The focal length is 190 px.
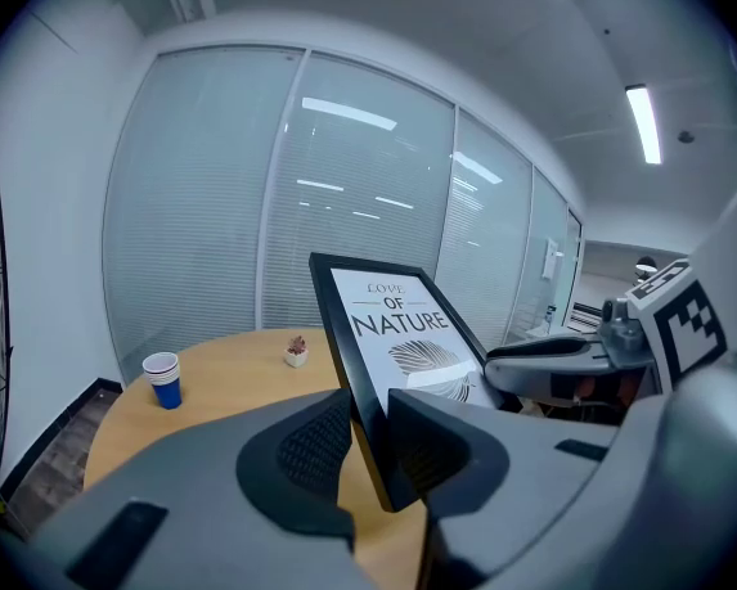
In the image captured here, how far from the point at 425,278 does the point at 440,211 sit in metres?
1.236

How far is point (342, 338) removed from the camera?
12.7 cm

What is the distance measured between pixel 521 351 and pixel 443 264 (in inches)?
49.66

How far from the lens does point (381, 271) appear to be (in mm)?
194

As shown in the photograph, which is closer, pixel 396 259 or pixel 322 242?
pixel 322 242

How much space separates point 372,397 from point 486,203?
1.759 m

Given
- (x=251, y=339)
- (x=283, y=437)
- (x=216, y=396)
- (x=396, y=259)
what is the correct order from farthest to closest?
(x=396, y=259)
(x=251, y=339)
(x=216, y=396)
(x=283, y=437)

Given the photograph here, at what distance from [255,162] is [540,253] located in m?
2.724

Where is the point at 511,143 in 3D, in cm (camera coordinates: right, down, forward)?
(135.1, -145.2, 130.2)

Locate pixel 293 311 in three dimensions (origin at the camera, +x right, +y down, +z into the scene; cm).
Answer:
(-43.3, 9.7, 108.2)

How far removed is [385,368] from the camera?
126mm

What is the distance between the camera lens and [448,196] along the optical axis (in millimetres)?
1222

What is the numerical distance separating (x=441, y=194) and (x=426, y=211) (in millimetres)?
186

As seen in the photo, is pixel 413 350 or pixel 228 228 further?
pixel 228 228

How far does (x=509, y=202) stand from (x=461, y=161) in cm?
66.0

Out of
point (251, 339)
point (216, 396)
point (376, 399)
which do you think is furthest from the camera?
point (251, 339)

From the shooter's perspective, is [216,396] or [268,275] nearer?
[216,396]

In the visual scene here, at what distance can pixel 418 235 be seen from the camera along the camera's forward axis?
122.2 centimetres

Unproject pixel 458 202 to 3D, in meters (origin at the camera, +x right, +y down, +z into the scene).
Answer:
(0.654, -0.678, 1.258)

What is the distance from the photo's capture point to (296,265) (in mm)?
1030

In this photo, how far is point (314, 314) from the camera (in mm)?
1126

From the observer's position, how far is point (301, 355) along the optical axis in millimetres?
552

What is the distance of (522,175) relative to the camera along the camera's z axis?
4.680 ft
